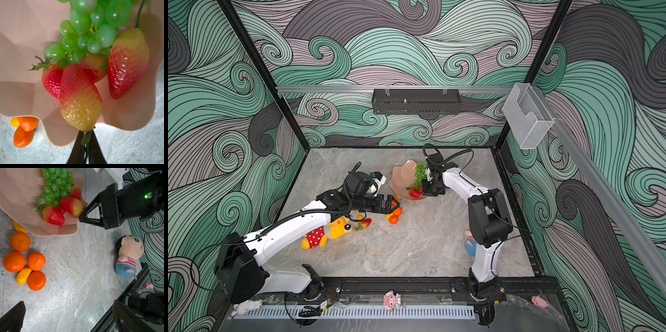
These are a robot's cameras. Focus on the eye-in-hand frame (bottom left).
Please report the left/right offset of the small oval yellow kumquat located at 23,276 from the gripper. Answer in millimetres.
About 102 mm left.
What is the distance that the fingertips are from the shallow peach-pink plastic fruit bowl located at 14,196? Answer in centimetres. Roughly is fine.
Roughly 25 cm.
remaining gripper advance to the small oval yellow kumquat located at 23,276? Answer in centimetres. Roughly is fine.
10 cm forward.
